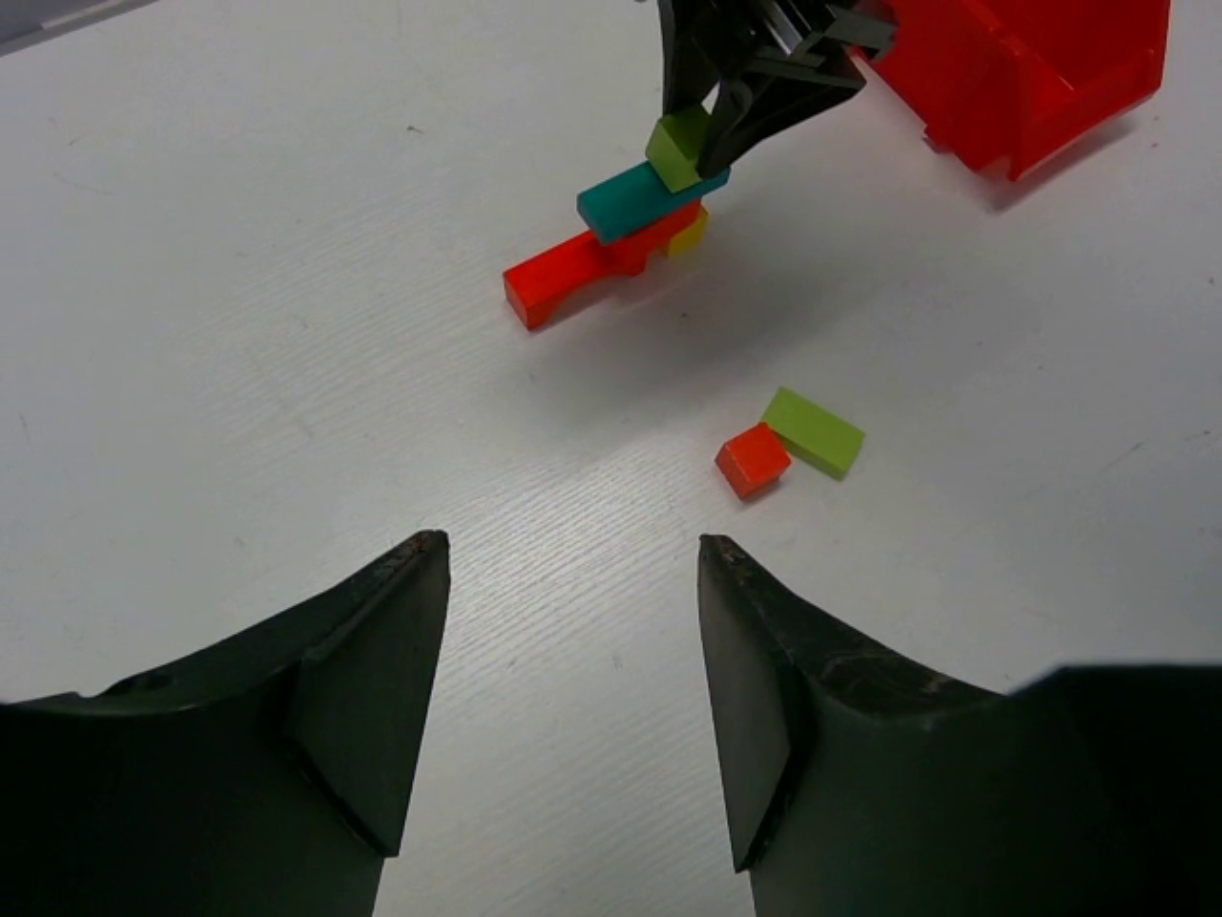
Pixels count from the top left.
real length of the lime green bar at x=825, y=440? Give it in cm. 4.9cm
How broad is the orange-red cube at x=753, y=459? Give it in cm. 3.1cm
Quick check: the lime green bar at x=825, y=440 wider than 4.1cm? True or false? false
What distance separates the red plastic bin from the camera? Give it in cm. 39.3cm
